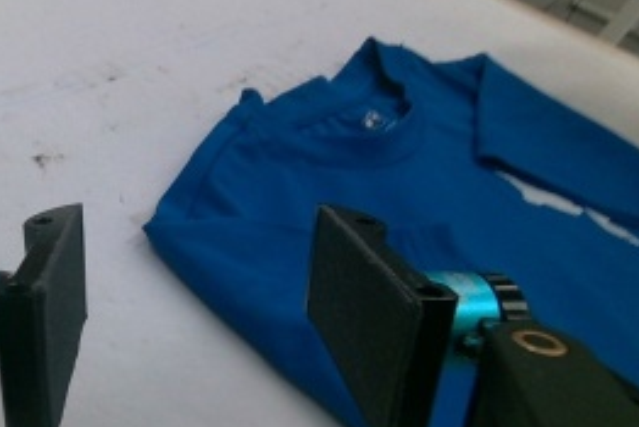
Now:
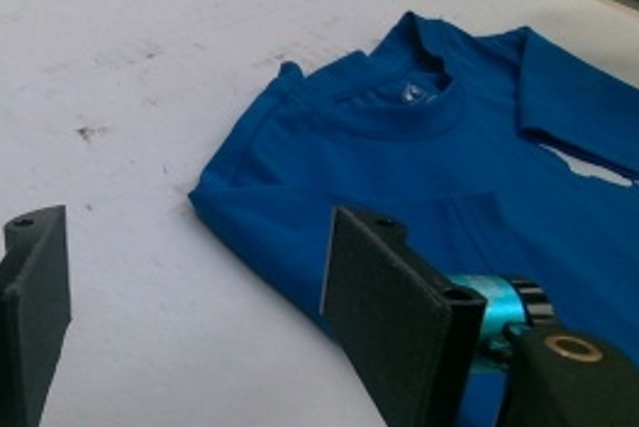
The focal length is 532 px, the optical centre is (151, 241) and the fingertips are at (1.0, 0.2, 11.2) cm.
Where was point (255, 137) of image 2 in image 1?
[214, 166]
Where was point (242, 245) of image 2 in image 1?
[196, 280]
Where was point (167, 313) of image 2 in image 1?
[117, 352]
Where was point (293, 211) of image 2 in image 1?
[251, 244]
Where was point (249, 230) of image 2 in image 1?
[204, 265]
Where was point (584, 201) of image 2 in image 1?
[535, 230]
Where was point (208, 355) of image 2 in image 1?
[158, 396]
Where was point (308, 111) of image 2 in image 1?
[268, 138]
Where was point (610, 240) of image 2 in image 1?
[560, 270]
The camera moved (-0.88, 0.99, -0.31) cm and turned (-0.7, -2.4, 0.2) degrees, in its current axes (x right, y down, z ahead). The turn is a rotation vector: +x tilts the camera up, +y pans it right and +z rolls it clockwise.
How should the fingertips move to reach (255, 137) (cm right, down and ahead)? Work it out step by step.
Same point in image 1: (214, 166)
Lens distortion: small
With the camera's turn undone = (214, 166) rotated by (0.7, 2.4, -0.2) degrees = (237, 159)
Disparity in y = 159 - 137 = 22 px
Pixels from centre = 159 - 241 = -82 px
Depth = (focal length * move down - pixels from centre * move ahead) / disparity = (532 * 0.99 - (-82) * (-0.31)) / 22 = (526.68 - 25.42) / 22 = 501.26 / 22 = 22.8 cm
Right of the camera = (x - centre x) * depth / focal length = (255 - 151) * 22.8 / 532 = 4.5 cm
Down from the camera = (y - centre y) * depth / focal length = (137 - 241) * 22.8 / 532 = -4.5 cm
From the fingertips = (right, down, depth) - fingertips = (4.5, -4.5, 22.8) - (1.0, 0.2, 11.2) = (3.5, -4.7, 11.6) cm
Between the fingers? no
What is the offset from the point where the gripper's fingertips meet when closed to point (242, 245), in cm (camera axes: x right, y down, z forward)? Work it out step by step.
Same point in image 1: (196, 280)
Lens distortion: small
With the camera's turn undone = (196, 280) rotated by (0.7, 2.4, -0.2) degrees = (219, 273)
Disparity in y = 273 - 245 = 28 px
Pixels from centre = 273 - 241 = 32 px
Depth = (focal length * move down - pixels from centre * move ahead) / disparity = (532 * 0.99 - 32 * (-0.31)) / 28 = (526.68 - (-9.92)) / 28 = 536.6 / 28 = 19.2 cm
Right of the camera = (x - centre x) * depth / focal length = (242 - 151) * 19.2 / 532 = 3.3 cm
Down from the camera = (y - centre y) * depth / focal length = (245 - 241) * 19.2 / 532 = 0.1 cm
From the fingertips = (right, down, depth) - fingertips = (3.3, 0.1, 19.2) - (1.0, 0.2, 11.2) = (2.3, -0.1, 8.0) cm
Between the fingers? no
